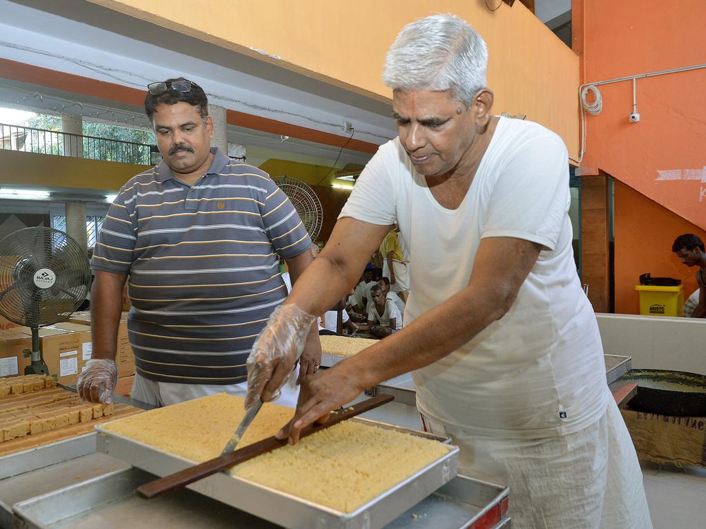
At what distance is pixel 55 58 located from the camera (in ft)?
13.7

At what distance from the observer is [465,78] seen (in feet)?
3.99

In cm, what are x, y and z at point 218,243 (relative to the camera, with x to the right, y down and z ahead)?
(-46, -7, 192)

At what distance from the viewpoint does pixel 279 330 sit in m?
1.26

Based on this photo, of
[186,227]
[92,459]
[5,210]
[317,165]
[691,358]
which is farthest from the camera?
[5,210]

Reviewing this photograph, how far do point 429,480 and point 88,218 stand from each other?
71.1ft

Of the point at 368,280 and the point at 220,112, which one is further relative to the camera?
the point at 368,280

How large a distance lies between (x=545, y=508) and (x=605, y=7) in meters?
8.21

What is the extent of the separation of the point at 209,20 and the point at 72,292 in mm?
1593

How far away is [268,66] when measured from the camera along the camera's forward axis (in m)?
3.41

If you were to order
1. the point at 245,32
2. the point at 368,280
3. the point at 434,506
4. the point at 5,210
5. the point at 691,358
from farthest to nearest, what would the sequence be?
the point at 5,210 → the point at 368,280 → the point at 691,358 → the point at 245,32 → the point at 434,506

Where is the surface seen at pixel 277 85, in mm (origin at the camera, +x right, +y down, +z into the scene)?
(-664, -1579, 4986)

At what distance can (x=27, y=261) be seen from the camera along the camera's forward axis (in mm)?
2869

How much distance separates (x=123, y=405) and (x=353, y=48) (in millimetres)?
2692

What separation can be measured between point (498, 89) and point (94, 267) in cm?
440

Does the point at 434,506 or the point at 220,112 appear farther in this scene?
the point at 220,112

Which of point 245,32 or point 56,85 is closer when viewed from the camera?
point 245,32

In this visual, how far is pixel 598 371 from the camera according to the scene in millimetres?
1519

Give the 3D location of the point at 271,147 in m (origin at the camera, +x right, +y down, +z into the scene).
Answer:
(-1.45, -2.08, 10.05)

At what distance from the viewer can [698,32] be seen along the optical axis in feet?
23.5

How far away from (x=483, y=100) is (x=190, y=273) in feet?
3.67

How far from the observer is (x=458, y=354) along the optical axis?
1.44 m

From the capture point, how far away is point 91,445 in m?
1.44
